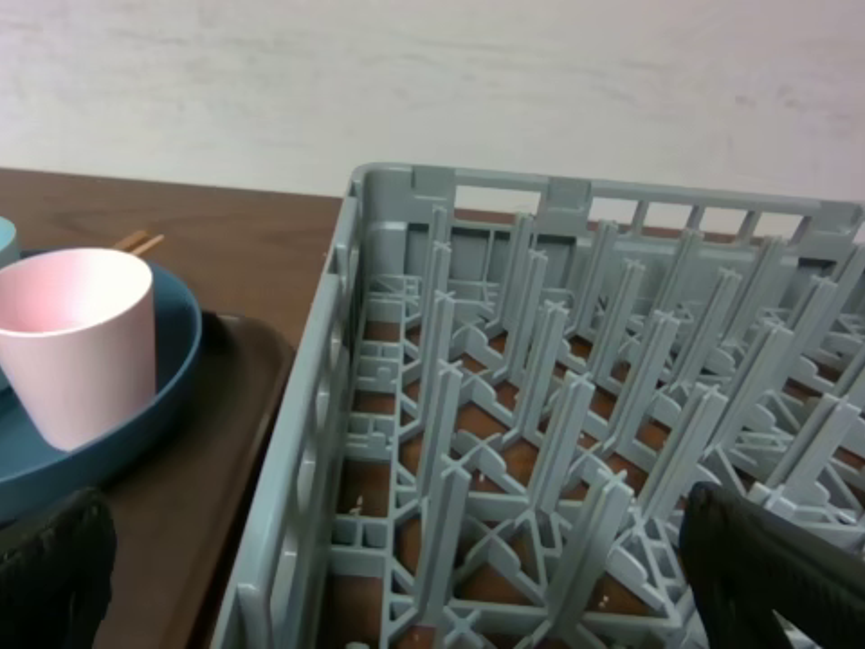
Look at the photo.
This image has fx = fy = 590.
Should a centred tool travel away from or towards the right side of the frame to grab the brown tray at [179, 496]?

away from

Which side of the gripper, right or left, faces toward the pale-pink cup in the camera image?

left

